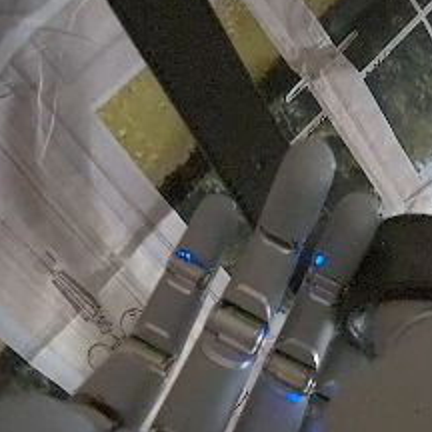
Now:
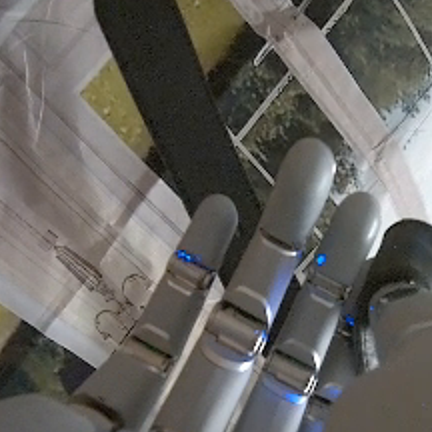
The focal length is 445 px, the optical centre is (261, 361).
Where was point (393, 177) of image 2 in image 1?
hidden
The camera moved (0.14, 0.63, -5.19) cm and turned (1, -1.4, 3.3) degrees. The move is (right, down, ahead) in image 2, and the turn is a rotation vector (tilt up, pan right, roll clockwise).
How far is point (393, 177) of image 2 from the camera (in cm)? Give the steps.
In image 1: hidden, so can't triangulate
Depth by eye ≈ 48.5 cm
